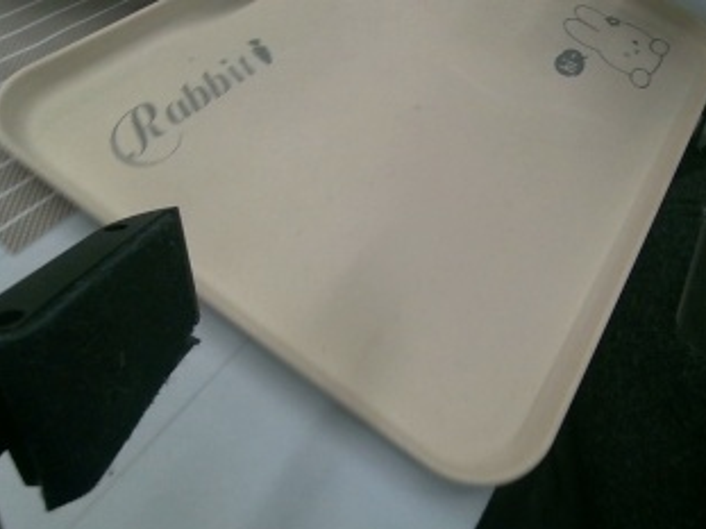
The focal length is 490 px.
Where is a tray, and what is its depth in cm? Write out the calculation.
Position in the image: (409, 153)
Opposite edges: (102, 32), (627, 271)
Size in the image = √((627 - 102)² + (271 - 32)²) = 577 px
True size ≈ 27.4 cm
Distance = focal length × true size / size in the image = 490 × 27.4 / 577 = 23.3 cm
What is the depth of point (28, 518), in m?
0.15
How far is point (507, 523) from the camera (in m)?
0.20
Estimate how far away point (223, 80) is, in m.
0.25
